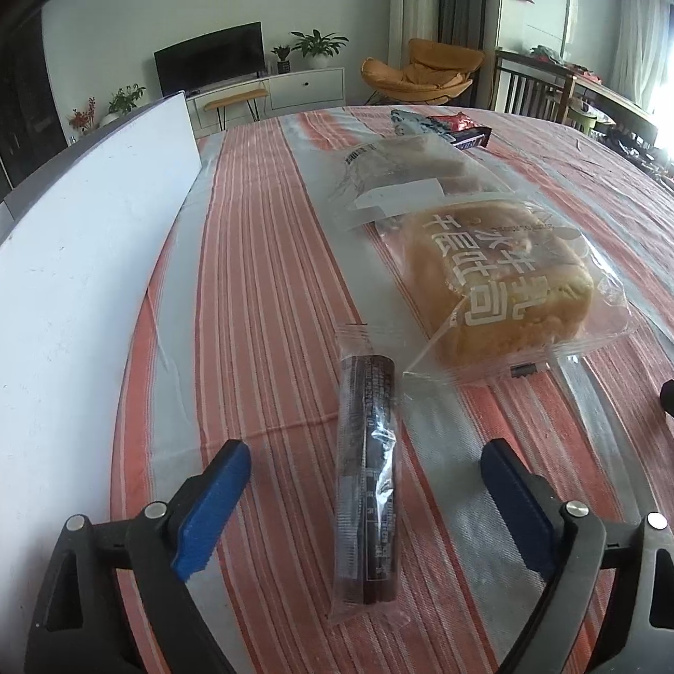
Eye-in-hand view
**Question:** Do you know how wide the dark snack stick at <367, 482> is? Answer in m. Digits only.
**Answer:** 0.020

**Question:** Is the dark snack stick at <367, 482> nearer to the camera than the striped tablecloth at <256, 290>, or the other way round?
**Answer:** dark snack stick

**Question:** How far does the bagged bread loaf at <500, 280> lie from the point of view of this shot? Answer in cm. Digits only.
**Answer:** 9.9

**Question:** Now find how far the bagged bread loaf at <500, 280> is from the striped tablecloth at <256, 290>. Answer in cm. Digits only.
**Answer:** 12.3

